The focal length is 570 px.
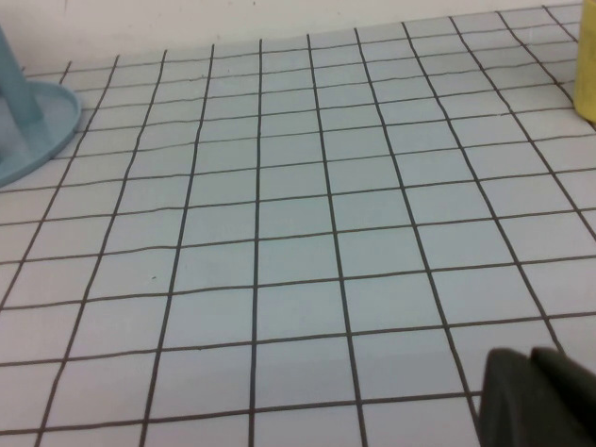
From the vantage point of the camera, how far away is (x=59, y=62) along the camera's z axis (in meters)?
0.553

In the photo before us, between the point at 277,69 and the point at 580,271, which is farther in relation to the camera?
the point at 277,69

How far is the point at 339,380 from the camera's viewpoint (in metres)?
0.260

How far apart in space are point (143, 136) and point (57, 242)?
12.2 centimetres

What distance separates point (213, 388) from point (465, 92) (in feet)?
1.020

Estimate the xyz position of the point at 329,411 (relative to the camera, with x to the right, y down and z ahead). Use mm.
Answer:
(14, 82, 249)

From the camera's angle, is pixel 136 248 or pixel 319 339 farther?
pixel 136 248

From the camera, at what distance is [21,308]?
12.20 inches

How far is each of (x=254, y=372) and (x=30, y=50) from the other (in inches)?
17.03

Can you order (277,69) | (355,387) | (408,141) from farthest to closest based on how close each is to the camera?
(277,69)
(408,141)
(355,387)

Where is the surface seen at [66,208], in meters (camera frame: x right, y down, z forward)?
(-0.152, -0.010, 0.375)

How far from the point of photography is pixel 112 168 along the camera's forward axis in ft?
1.337

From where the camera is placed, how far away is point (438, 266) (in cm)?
31.1

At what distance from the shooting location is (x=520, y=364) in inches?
4.07

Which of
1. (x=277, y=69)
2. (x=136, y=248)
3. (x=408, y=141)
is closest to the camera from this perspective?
(x=136, y=248)

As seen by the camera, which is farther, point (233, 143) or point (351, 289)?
point (233, 143)

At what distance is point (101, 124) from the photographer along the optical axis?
17.91 inches

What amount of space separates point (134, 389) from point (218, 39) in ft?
1.272

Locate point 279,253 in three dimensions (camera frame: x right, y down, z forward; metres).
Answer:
(-0.011, 0.017, 0.328)

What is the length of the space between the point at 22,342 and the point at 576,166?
342 mm

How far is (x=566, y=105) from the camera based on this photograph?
426mm

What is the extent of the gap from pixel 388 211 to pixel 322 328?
0.322ft

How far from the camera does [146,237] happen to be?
0.348 metres
